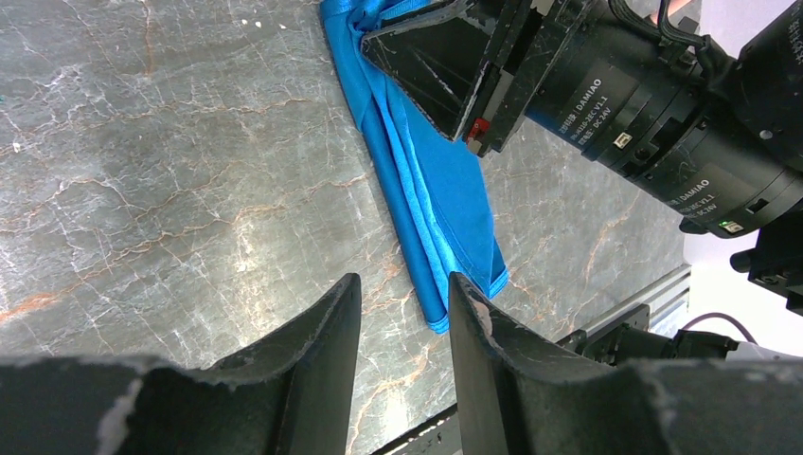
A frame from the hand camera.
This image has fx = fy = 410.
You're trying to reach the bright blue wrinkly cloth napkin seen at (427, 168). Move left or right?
right
